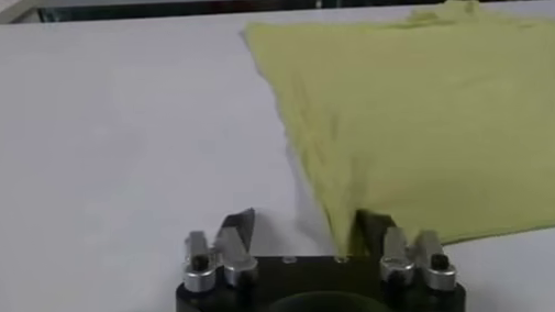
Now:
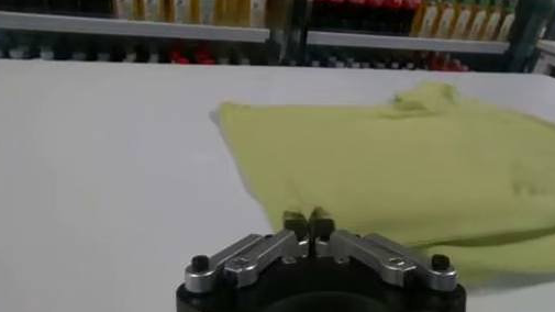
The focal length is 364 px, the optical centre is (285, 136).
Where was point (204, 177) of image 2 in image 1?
[210, 105]
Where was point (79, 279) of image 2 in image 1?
[91, 180]
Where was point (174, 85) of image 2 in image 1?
[195, 33]
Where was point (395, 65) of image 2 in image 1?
hidden
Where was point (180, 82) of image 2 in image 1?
[201, 31]
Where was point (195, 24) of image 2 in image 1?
out of view
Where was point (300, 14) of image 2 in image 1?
out of view
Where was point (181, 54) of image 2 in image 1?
hidden
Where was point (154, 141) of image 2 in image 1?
[169, 79]
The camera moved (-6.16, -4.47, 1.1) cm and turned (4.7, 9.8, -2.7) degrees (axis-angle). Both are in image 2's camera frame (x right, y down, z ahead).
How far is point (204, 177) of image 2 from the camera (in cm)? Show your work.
In image 1: (210, 105)
Lens distortion: small
With the camera's turn undone = (210, 105) rotated by (-4.7, -9.8, 2.7) degrees = (143, 129)
Disparity in x = 143 - 204 = -61 px
Pixels from centre = 143 - 285 = -142 px
Depth = (focal length × move right - pixels from centre × move ahead) / disparity = (364 × (-6.16) - (-142) × 1.1) / (-61) = (-2242.24 - (-156.2)) / (-61) = -2086.04 / (-61) = 34.2 cm
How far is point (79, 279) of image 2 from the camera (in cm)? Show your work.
In image 1: (91, 180)
Lens distortion: small
With the camera's turn undone = (91, 180) rotated by (-4.7, -9.8, 2.7) degrees = (-4, 206)
Disparity in x = -4 - 79 = -83 px
Pixels from centre = -4 - 285 = -289 px
Depth = (focal length × move right - pixels from centre × move ahead) / disparity = (364 × (-6.16) - (-289) × 1.1) / (-83) = (-2242.24 - (-317.9)) / (-83) = -1924.34 / (-83) = 23.2 cm
